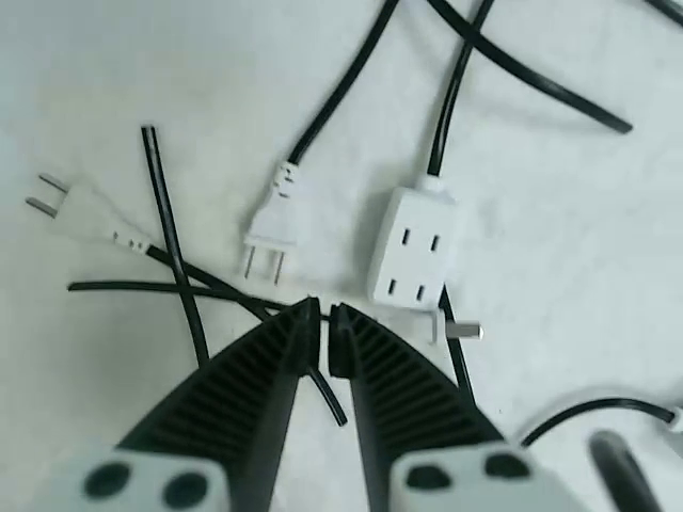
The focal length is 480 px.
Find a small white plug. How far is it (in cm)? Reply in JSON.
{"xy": [275, 223], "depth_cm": 20.6}
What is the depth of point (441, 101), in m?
0.192
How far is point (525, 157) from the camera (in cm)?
19.7
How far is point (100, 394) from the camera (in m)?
0.229
